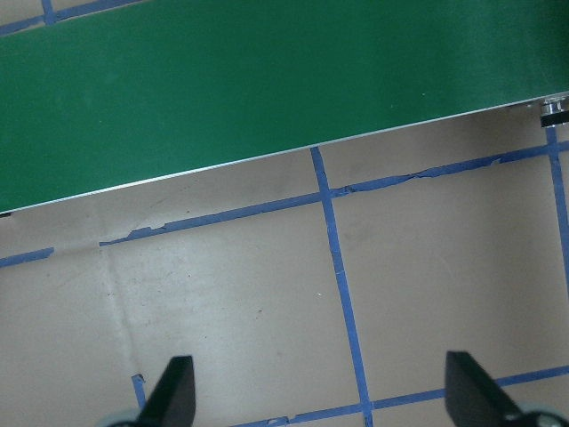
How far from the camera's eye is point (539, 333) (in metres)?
0.45

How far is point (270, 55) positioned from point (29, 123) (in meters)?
0.23

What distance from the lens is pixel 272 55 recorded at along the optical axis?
13.93 inches

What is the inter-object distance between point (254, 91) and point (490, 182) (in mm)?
265

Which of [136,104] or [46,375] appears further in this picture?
[46,375]

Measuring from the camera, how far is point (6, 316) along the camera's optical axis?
0.47 m

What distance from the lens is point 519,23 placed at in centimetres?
34.5

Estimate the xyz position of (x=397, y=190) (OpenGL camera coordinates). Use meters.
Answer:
(0.117, 0.024, -0.438)

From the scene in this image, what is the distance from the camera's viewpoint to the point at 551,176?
1.417 ft

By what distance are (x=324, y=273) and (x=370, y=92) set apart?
199mm

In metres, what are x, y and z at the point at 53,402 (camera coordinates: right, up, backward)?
(-0.273, -0.221, -0.476)

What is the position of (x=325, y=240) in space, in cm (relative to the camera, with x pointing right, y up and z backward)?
(4.1, -3.0, -44.6)

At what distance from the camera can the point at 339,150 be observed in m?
0.43

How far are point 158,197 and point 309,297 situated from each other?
0.20 meters

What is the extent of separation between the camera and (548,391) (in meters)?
0.46

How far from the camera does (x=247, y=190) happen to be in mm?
442

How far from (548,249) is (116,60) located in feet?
1.55

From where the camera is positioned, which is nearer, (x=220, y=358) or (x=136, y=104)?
(x=136, y=104)

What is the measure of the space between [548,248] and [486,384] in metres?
0.39

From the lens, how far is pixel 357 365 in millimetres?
461

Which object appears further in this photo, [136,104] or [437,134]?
[437,134]
